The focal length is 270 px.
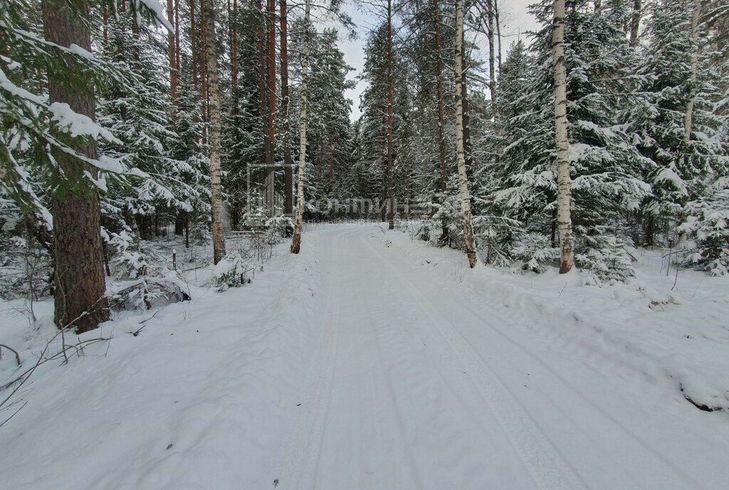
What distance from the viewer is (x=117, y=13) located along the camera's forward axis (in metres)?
3.32

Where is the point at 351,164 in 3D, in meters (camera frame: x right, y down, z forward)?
(-1.59, -9.75, 33.03)

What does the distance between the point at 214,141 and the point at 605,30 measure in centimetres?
1061

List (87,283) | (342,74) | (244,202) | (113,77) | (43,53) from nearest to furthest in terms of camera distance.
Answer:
1. (43,53)
2. (113,77)
3. (87,283)
4. (244,202)
5. (342,74)

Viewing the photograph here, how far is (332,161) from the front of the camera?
28.3 metres

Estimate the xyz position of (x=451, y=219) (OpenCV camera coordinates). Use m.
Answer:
(3.52, -1.05, 11.05)

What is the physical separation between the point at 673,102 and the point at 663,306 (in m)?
11.3

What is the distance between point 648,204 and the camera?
10719 mm

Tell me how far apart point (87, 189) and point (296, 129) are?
1147cm

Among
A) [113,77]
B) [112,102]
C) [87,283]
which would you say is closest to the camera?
[113,77]

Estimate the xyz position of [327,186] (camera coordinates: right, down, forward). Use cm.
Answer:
(-400, -629, 2931)

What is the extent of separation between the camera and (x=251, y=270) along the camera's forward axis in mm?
7340

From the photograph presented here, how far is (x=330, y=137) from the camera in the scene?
25.0 m

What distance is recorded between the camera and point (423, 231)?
45.2ft

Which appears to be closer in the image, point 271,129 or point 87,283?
point 87,283

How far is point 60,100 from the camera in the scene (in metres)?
3.71

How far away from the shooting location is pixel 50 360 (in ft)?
10.2

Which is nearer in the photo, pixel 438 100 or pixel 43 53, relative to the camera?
pixel 43 53

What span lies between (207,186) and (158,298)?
8557mm

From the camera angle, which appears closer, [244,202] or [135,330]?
[135,330]

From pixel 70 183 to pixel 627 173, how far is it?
436 inches

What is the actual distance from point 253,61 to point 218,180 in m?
12.5

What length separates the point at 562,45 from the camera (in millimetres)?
5738
